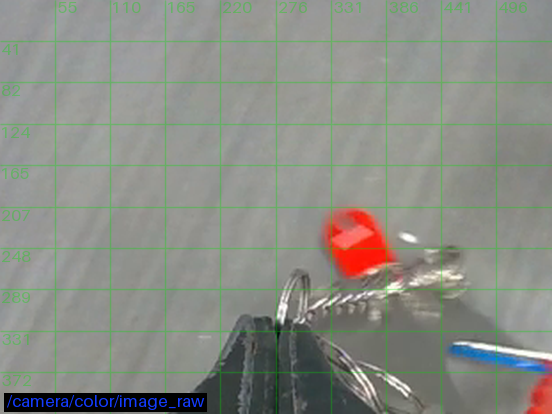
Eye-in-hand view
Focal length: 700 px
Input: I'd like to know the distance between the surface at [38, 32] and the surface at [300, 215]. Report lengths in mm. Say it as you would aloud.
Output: one hundred fifty-four millimetres
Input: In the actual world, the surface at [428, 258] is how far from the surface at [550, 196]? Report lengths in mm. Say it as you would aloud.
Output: fifty-nine millimetres
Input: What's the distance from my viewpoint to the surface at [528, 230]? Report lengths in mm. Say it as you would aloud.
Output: two hundred ninety millimetres
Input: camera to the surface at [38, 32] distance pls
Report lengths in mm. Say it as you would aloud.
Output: three hundred thirty-five millimetres
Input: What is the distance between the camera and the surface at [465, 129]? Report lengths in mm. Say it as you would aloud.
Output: three hundred four millimetres
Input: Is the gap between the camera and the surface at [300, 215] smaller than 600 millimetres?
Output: yes
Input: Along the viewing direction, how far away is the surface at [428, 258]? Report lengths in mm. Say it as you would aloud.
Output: two hundred ninety-one millimetres
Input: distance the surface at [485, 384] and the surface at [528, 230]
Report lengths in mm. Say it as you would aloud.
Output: sixty-seven millimetres
